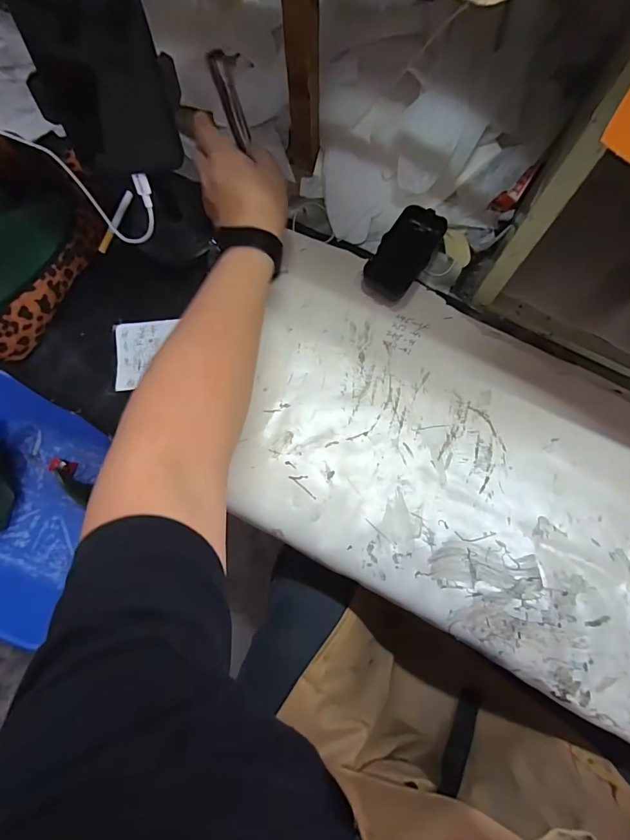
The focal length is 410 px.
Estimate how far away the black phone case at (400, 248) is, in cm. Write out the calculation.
Opposite edges: (433, 210), (376, 295)
Physical size ~ 11.1 cm
Size in pixels = sqrt((433 - 376)**2 + (295 - 210)**2) = 102 px
Depth = focal length * physical size / size in pixels = 410 * 11.1 / 102 = 44.6 cm
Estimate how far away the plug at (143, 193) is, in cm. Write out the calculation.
Opposite edges: (138, 173), (150, 208)
Physical size ~ 2.9 cm
Size in pixels = sqrt((150 - 138)**2 + (208 - 173)**2) = 37 px
Depth = focal length * physical size / size in pixels = 410 * 2.9 / 37 = 32.1 cm
